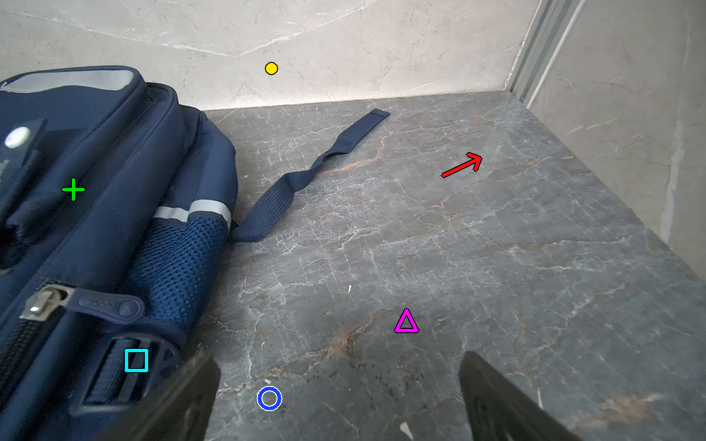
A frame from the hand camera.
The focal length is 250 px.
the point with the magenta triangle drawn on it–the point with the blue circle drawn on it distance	100 mm.
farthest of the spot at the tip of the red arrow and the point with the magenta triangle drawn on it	The spot at the tip of the red arrow.
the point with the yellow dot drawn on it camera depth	381 mm.
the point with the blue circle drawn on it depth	149 mm.
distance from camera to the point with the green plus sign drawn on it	136 mm.
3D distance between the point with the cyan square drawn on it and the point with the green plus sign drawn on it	101 mm.
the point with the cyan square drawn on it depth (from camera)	118 mm.
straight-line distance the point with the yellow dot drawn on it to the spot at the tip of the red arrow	326 mm.
